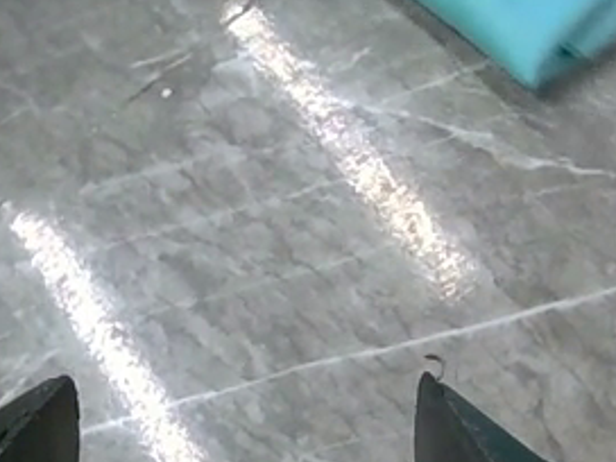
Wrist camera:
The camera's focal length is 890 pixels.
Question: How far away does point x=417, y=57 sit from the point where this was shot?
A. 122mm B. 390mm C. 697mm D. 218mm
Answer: B

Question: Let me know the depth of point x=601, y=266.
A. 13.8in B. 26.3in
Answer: A

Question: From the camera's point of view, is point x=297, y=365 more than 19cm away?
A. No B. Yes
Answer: B

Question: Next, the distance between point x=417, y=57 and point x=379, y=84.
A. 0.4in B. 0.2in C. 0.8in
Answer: C

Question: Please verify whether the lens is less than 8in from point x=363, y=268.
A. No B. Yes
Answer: A

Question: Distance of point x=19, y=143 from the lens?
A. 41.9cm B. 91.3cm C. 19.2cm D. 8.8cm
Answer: A

